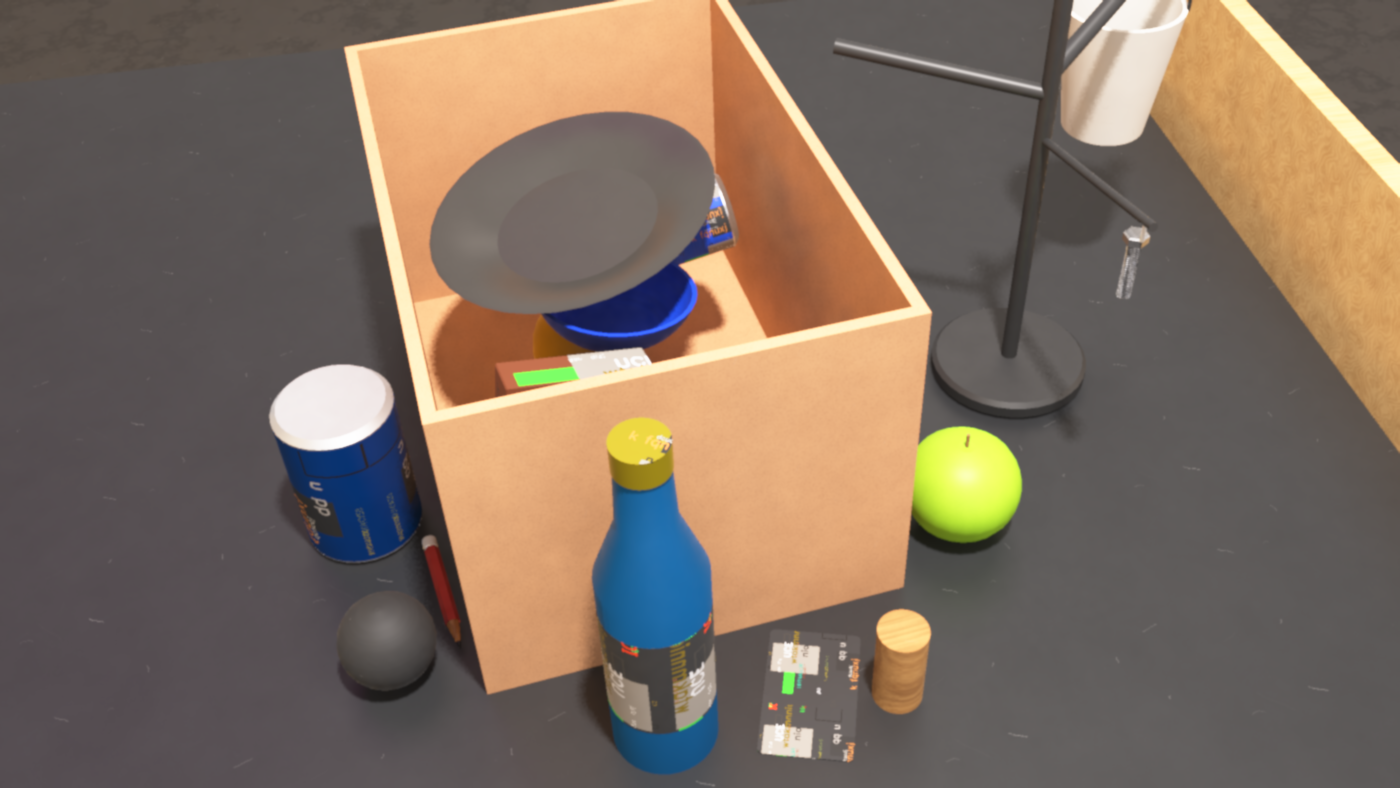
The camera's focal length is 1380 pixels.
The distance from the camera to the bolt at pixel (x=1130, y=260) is 773mm.
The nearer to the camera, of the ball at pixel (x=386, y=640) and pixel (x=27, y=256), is the ball at pixel (x=386, y=640).
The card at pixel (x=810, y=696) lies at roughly 798mm from the camera.
